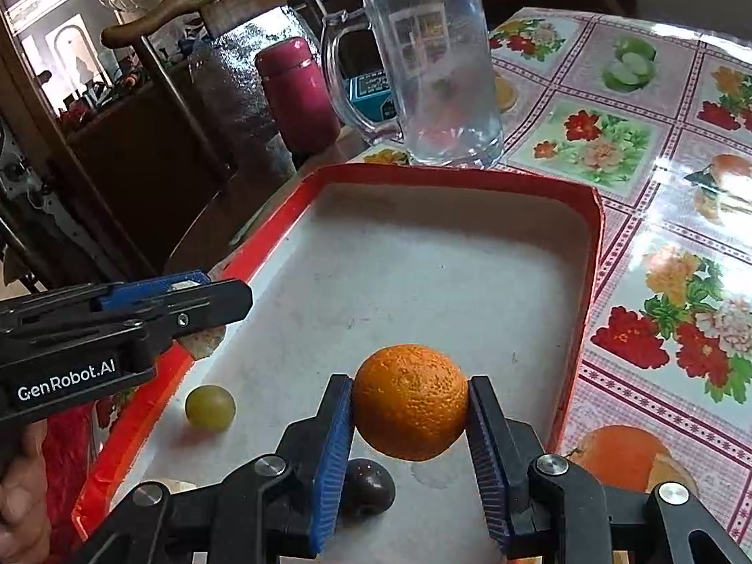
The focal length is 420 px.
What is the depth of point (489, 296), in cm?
22.3
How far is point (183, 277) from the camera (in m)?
0.189
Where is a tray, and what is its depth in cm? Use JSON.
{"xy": [476, 267], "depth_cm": 23.9}
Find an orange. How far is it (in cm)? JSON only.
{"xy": [409, 395], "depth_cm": 10.6}
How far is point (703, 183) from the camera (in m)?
0.241
